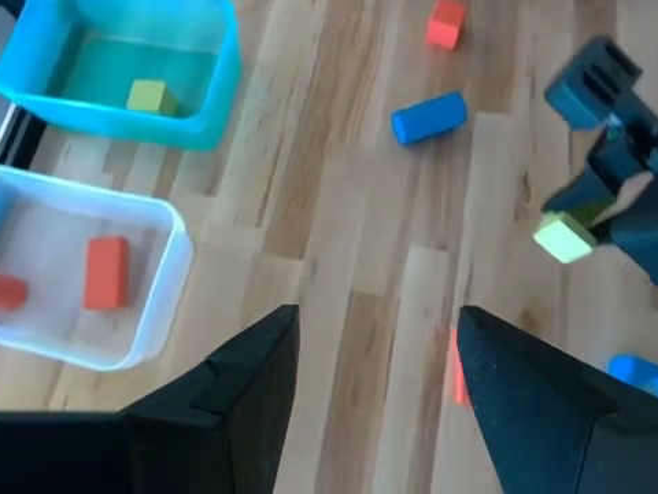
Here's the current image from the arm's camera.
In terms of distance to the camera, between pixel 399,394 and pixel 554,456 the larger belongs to pixel 399,394.
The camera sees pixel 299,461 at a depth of 34.0 cm.
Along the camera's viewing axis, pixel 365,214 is 39.3 cm out.
